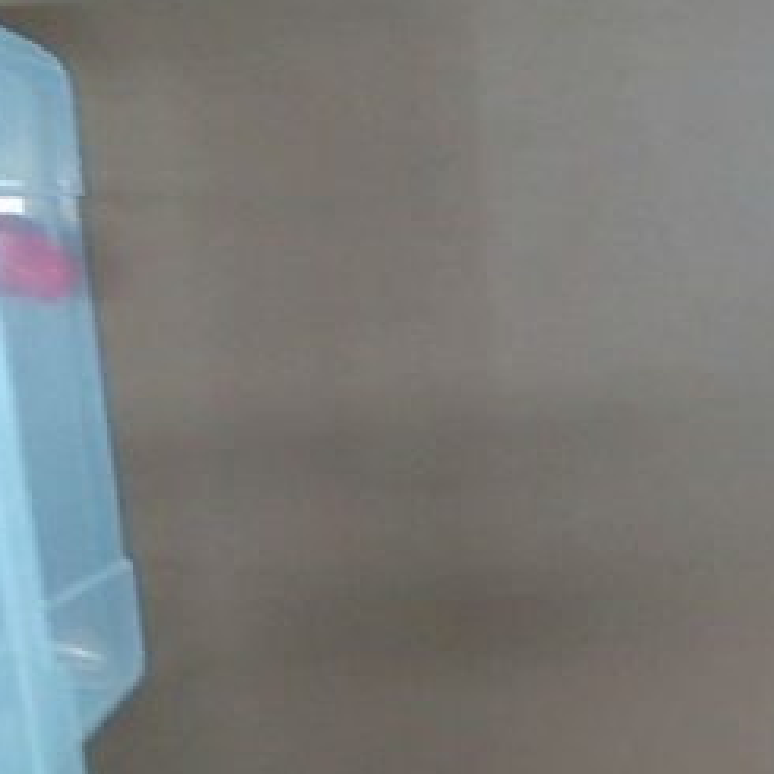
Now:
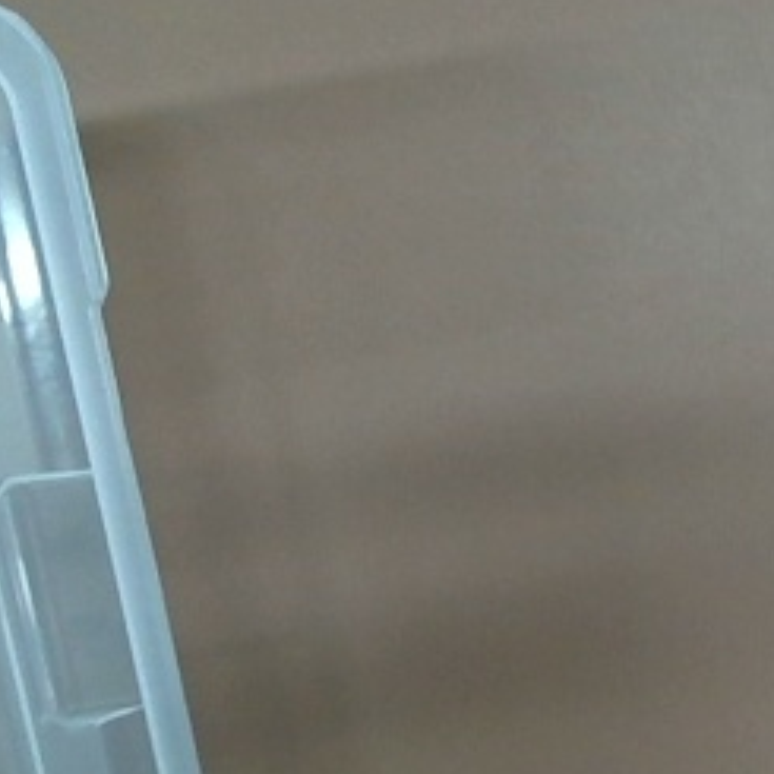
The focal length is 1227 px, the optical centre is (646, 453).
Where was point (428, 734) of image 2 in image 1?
[655, 601]
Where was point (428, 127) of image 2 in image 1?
[734, 20]
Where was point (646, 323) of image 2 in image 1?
out of view
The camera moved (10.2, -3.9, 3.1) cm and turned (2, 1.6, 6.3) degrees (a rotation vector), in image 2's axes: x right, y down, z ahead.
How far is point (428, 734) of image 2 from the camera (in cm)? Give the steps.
Match in image 1: (655, 601)
Lens distortion: small
With the camera's turn undone = (655, 601) rotated by (-2, -1.6, -6.3) degrees = (639, 645)
Disparity in x = 639 - 428 = 211 px
Pixels from centre = 639 - 646 = -7 px
Depth = (focal length × move right - pixels from centre × move ahead) / disparity = (1227 × 10.2 - (-7) × 3.1) / 211 = (12515.4 - (-21.7)) / 211 = 12537.1 / 211 = 59.4 cm
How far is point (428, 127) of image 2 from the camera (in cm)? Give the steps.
Match in image 1: (734, 20)
Lens distortion: small
With the camera's turn undone = (734, 20) rotated by (-2, -1.6, -6.3) degrees = (654, 63)
Disparity in x = 654 - 428 = 226 px
Pixels from centre = 654 - 646 = 8 px
Depth = (focal length × move right - pixels from centre × move ahead) / disparity = (1227 × 10.2 - 8 × 3.1) / 226 = (12515.4 - 24.8) / 226 = 12490.6 / 226 = 55.3 cm
